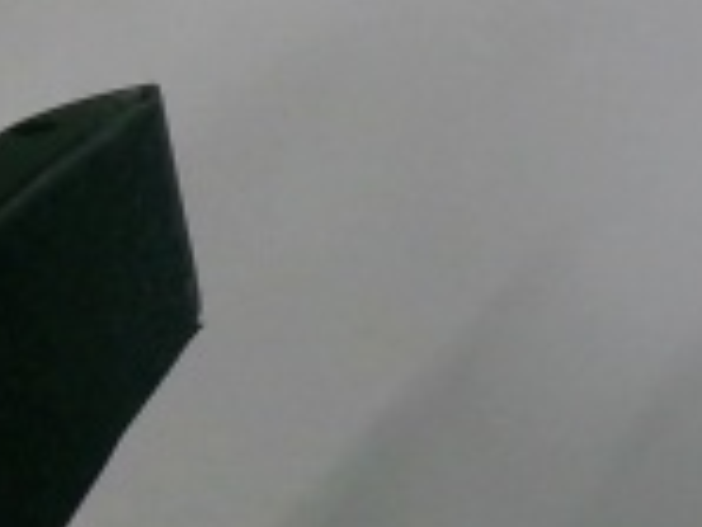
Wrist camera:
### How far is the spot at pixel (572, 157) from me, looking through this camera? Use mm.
144 mm

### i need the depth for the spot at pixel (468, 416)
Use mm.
131 mm

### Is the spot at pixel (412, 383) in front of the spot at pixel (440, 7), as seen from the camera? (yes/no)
yes

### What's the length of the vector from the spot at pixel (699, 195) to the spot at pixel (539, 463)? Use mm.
43 mm

